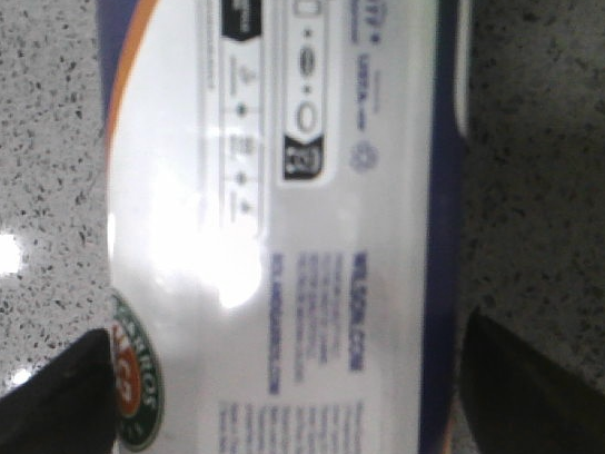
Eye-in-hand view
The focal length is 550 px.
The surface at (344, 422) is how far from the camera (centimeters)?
9.3 cm
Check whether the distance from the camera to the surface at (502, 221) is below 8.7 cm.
no
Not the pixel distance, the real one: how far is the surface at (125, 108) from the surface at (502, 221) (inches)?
4.0 in
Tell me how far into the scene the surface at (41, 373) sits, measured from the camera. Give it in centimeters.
9.3 cm
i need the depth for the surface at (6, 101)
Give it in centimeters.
18.0 cm
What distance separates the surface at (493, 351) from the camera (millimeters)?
102 mm
